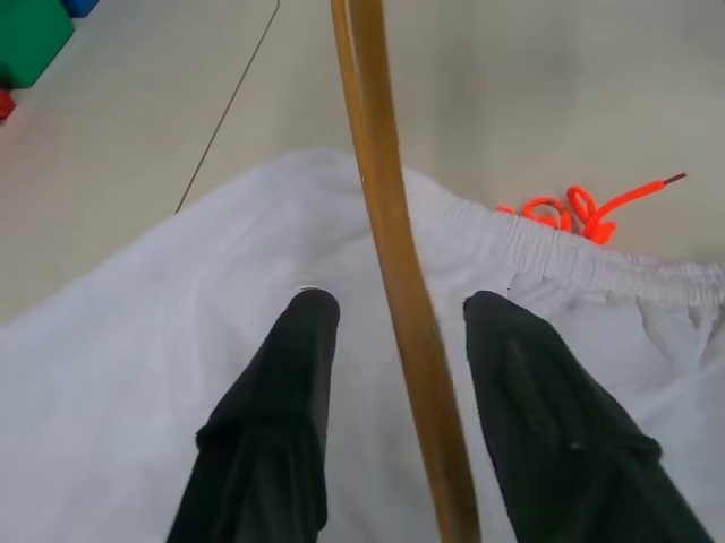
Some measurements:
Prompt: Find which of the surface at <642, 386> and the surface at <204, 128> lies farther from the camera.
Response: The surface at <204, 128>

Prompt: If you stretched a string from the surface at <264, 256> straight to the surface at <270, 351>, how long would it be?
Response: 0.176 m

Prompt: If I'm looking through this camera, how far away is the surface at <462, 487>?
Response: 0.087 m

Prompt: So how far is the surface at <204, 128> from the surface at <642, 386>?
Response: 0.342 m

Prompt: the depth at the surface at <264, 256>?
Response: 0.245 m

Prompt: Of the two, the surface at <692, 436> and the surface at <19, 464>, which is closest to the camera?
Response: The surface at <692, 436>

Prompt: What is the true 3D distance from the surface at <692, 436> to the surface at <19, 464>?
Response: 0.302 m

